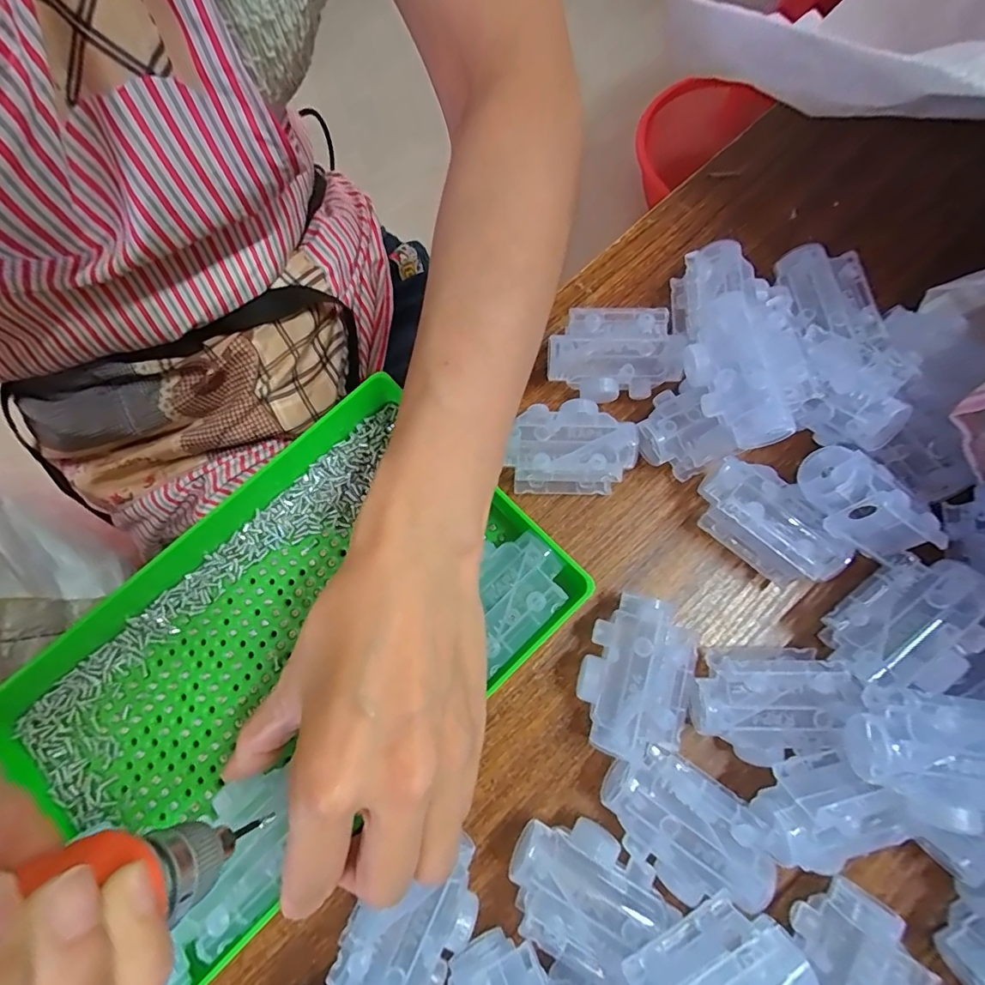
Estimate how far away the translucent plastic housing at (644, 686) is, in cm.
22.4
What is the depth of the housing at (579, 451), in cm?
25.1
